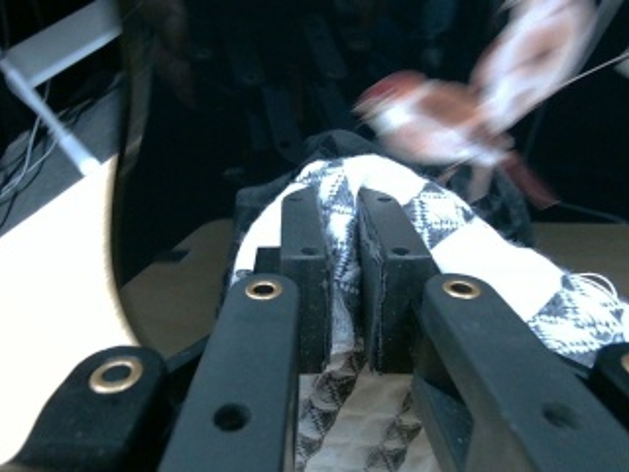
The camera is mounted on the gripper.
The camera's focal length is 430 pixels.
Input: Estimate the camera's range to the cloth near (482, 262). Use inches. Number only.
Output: 3.7
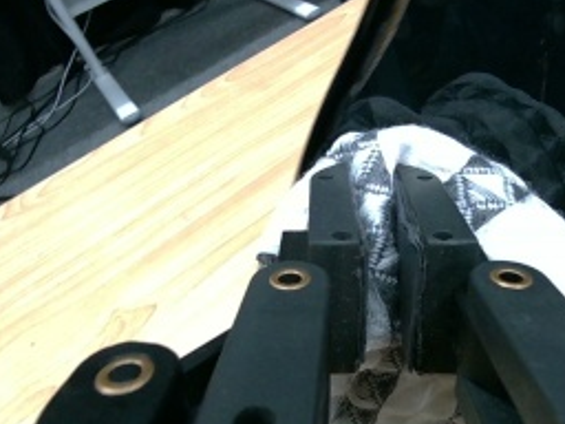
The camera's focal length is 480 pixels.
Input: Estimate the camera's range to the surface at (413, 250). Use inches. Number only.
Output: 3.2
